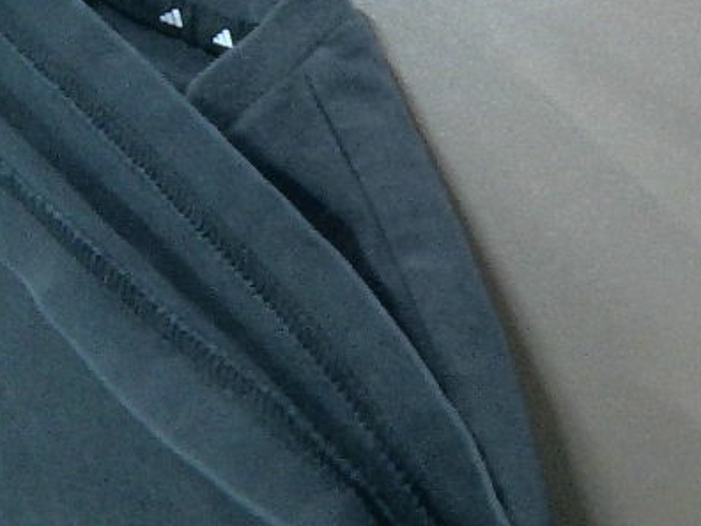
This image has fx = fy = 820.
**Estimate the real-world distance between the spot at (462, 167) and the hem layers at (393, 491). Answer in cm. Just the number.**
7.9

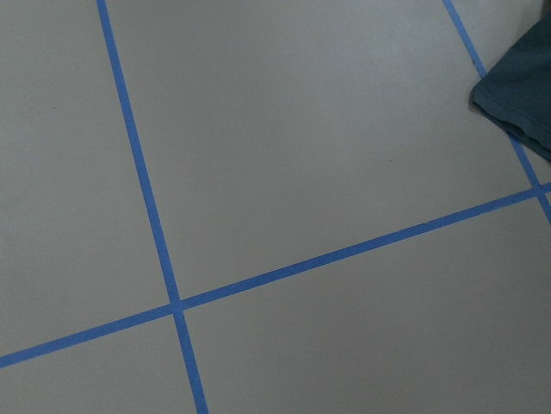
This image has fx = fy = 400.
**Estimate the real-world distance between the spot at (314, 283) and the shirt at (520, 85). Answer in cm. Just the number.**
33.4

